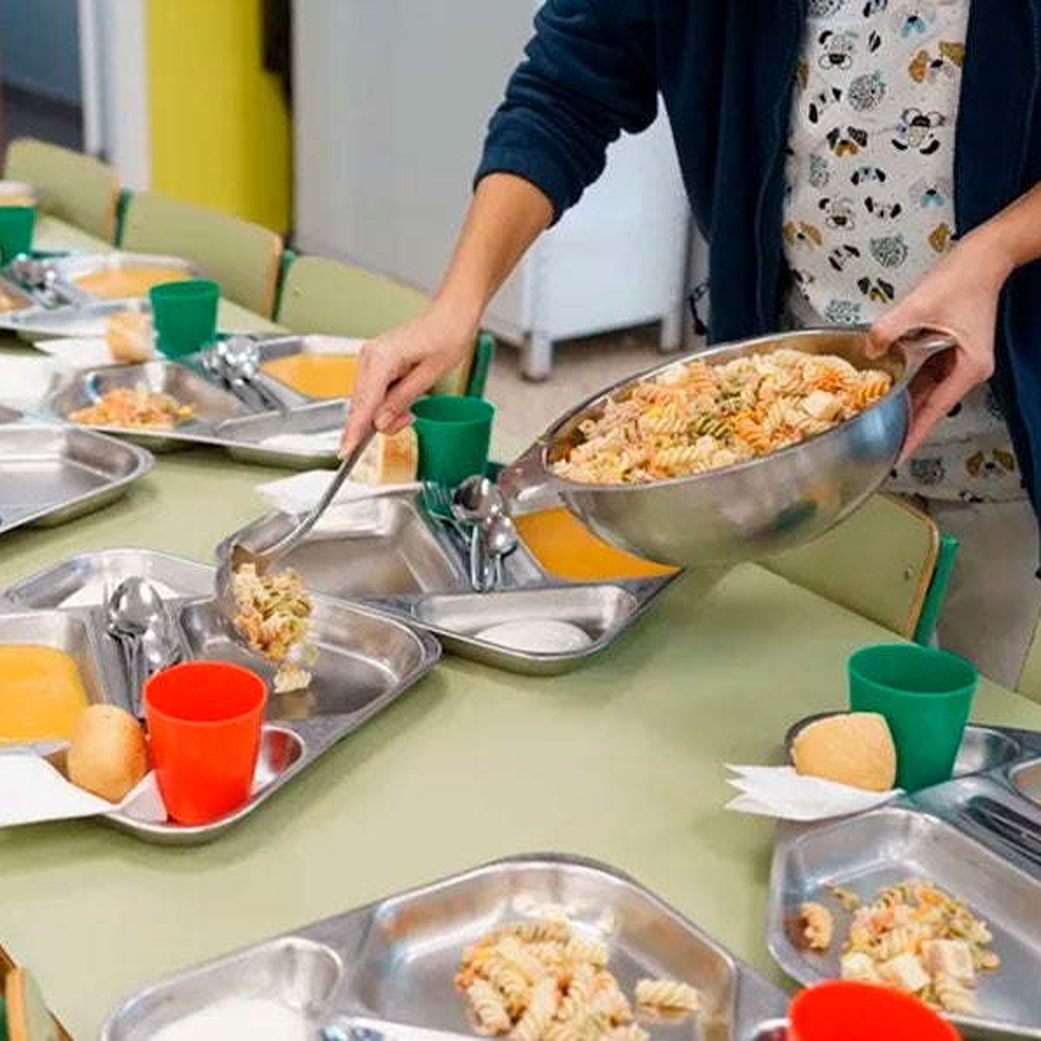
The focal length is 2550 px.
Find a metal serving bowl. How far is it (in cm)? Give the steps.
Location: (744, 487)
Edge pixels: (510, 494), (954, 343)
Span in the image = √((954 - 510)² + (494 - 343)²) = 469 px
Real span ≈ 27.3 cm
Distance from the camera = focal length · real span / span in the image = 2550 · 27.3 / 469 = 148.4 cm
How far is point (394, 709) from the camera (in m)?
1.586
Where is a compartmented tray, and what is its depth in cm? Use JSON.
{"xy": [79, 628], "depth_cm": 168.1}
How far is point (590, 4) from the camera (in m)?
1.896
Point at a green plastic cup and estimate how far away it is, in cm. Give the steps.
Location: (915, 705)
Edge pixels: (887, 644), (949, 779)
Span in the image = √((949 - 887)² + (779 - 644)²) = 149 px
Real span ≈ 8.4 cm
Distance from the camera = focal length · real span / span in the image = 2550 · 8.4 / 149 = 143.8 cm
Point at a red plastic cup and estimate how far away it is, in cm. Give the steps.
Location: (203, 737)
Edge pixels: (202, 823), (207, 662)
Span in the image = √((207 - 202)² + (823 - 662)²) = 161 px
Real span ≈ 9.2 cm
Distance from the camera = focal length · real span / span in the image = 2550 · 9.2 / 161 = 145.7 cm
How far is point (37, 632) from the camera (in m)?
1.689
